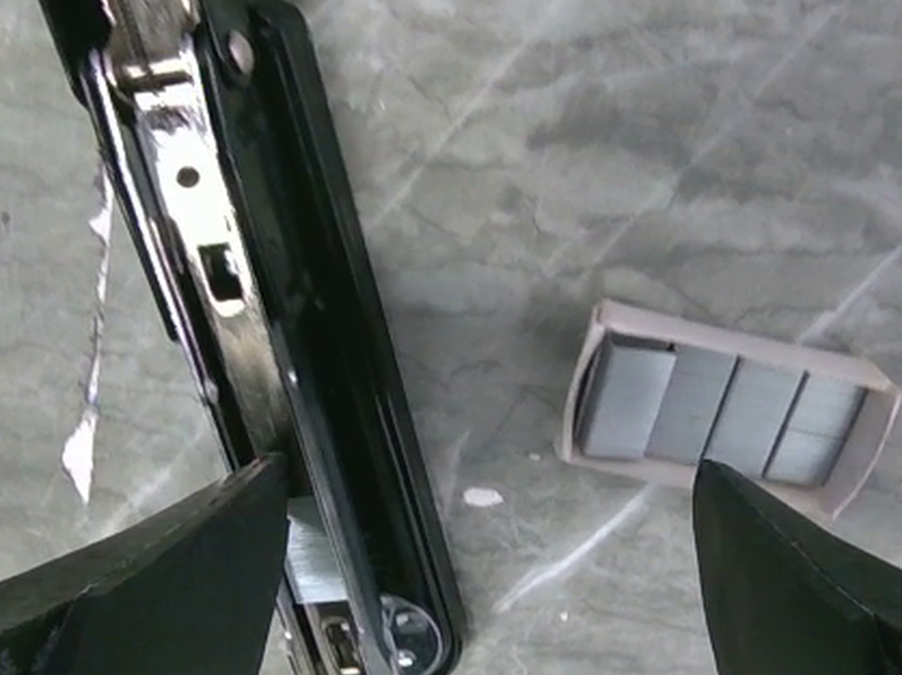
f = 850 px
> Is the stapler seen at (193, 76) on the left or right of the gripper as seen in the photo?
Left.
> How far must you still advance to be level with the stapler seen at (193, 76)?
Approximately 29 millimeters.
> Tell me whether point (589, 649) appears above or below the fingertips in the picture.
Below.
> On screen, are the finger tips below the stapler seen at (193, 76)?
Yes.
